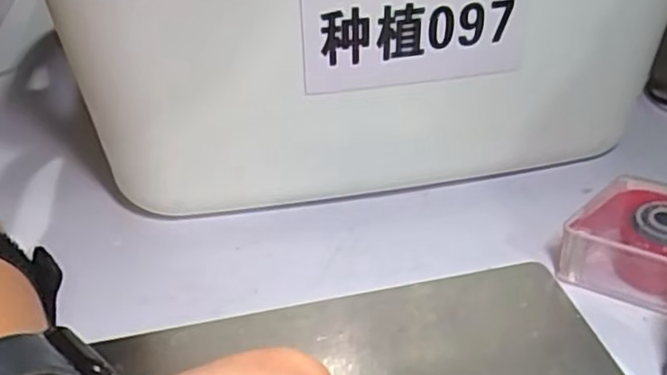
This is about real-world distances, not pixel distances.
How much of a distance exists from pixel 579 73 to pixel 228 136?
0.168m

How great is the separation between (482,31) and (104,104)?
173mm

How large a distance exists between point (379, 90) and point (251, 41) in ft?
0.204

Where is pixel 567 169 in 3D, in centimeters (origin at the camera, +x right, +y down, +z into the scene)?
(12.9, -1.0, 36.5)

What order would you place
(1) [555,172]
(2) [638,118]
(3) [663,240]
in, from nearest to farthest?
(3) [663,240]
(1) [555,172]
(2) [638,118]

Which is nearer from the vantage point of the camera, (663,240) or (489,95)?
(663,240)

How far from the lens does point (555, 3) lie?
288mm

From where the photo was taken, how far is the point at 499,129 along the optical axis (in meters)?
0.327

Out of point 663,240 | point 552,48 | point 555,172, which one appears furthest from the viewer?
point 555,172

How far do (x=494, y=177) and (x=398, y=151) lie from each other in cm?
6.3

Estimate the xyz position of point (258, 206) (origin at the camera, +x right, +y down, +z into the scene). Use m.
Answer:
(-0.038, 0.010, 0.341)

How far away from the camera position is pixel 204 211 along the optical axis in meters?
0.340

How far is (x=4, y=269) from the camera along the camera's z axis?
0.733ft

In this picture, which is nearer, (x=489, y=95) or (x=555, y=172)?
(x=489, y=95)

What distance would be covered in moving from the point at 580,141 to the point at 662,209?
0.249 feet

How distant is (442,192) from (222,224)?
0.378 ft

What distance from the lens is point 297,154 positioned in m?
0.322

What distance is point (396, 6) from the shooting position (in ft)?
0.898

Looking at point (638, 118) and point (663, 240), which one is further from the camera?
point (638, 118)

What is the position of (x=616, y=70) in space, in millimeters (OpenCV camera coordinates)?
(137, -57, 321)

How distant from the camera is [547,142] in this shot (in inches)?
13.56

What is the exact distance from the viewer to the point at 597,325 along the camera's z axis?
10.65 inches

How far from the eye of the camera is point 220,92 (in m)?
0.295
